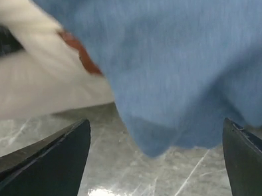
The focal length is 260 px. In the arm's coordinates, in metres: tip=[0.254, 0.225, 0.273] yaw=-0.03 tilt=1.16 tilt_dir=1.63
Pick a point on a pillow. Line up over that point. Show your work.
Pillow: at (33, 83)
Where the gripper would land: (166, 133)
Offset right in the picture ≈ -0.113 m
Offset up in the picture ≈ 0.046 m
Picture right, in the arm's axes = (cos(yaw), sin(yaw)) = (cos(-0.03), sin(-0.03)) = (1.000, -0.030)
Picture up, in the arm's axes = (-sin(yaw), cos(yaw)) = (0.030, 1.000)
Move = offset right × picture right + offset up × picture up = -0.113 × (1.000, -0.030) + 0.046 × (0.030, 1.000) = (-0.112, 0.049) m
New position = tip + move = (0.254, 0.225) + (-0.112, 0.049) = (0.142, 0.274) m
Length of the move = √((-0.112)² + 0.049²) = 0.122 m
Lined up before the move (within 0.02 m)? 0.122 ≥ 0.02, so no
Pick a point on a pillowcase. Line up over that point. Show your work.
Pillowcase: at (212, 36)
Where the gripper would land: (166, 133)
Offset right in the picture ≈ 0.035 m
Offset up in the picture ≈ 0.054 m
Picture right, in the arm's axes = (cos(yaw), sin(yaw)) = (cos(-0.03), sin(-0.03)) = (1.000, -0.030)
Picture up, in the arm's axes = (-sin(yaw), cos(yaw)) = (0.030, 1.000)
Move = offset right × picture right + offset up × picture up = 0.035 × (1.000, -0.030) + 0.054 × (0.030, 1.000) = (0.037, 0.053) m
New position = tip + move = (0.254, 0.225) + (0.037, 0.053) = (0.291, 0.278) m
Length of the move = √(0.037² + 0.053²) = 0.065 m
Lined up before the move (within 0.02 m)? 0.065 ≥ 0.02, so no
